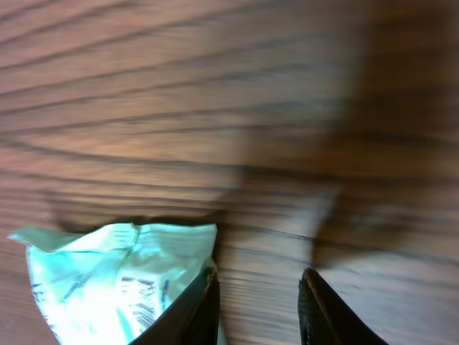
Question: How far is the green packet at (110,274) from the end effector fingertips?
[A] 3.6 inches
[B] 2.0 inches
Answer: [B] 2.0 inches

